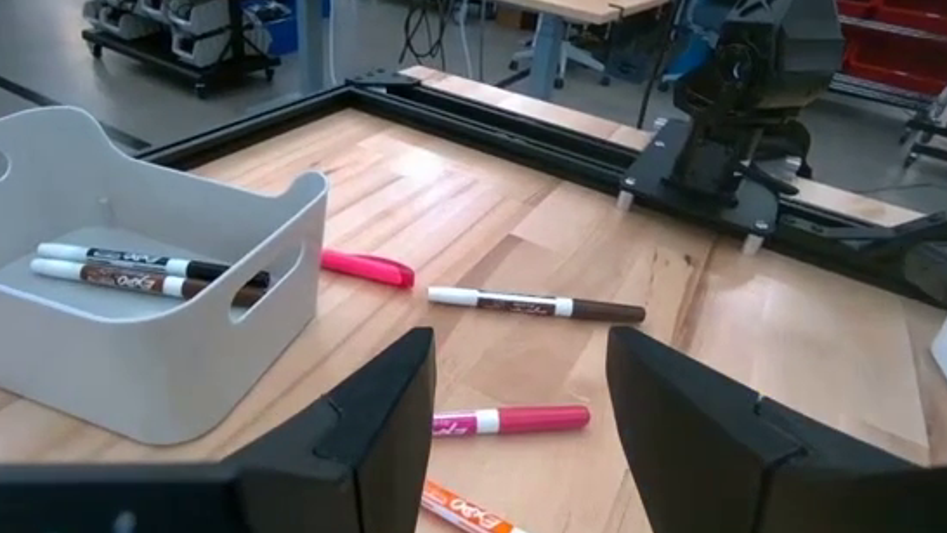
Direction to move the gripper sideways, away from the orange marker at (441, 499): right.
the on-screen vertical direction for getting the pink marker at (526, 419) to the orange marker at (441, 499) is down
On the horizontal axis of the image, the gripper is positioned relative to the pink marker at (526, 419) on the left.
